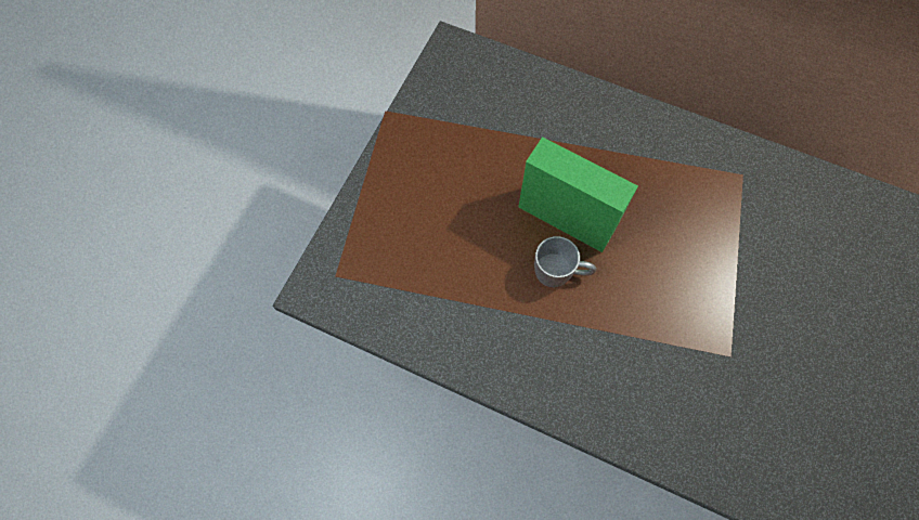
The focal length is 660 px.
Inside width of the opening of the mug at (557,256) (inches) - 3 in
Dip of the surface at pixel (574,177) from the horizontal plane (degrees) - 0 degrees
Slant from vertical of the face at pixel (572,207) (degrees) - 0 degrees
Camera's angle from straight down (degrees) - 21 degrees
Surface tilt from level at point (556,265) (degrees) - 0 degrees
